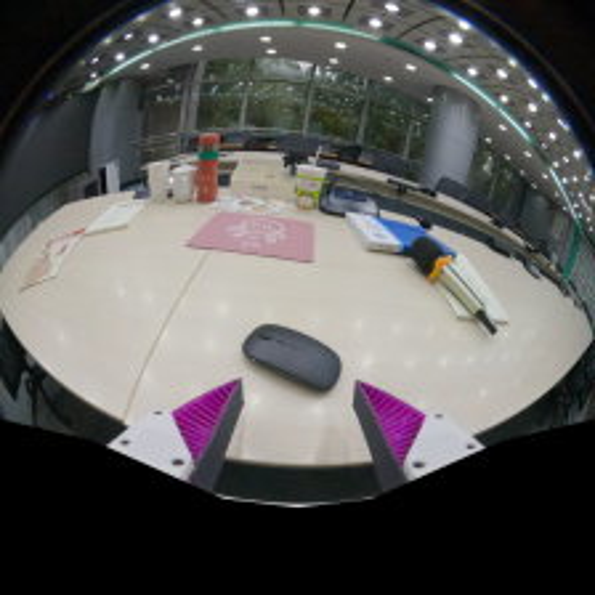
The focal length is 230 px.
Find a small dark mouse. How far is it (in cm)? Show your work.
Location: (282, 349)
Edge pixels: (250, 335), (338, 373)
Apparent size = √((338 − 250)² + (373 − 335)²) = 96 px
True size ≈ 10.3 cm
Distance = focal length × true size / apparent size = 230 × 10.3 / 96 = 24.7 cm
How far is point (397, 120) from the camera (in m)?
3.842
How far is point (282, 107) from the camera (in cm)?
371.1
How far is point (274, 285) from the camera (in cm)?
36.2
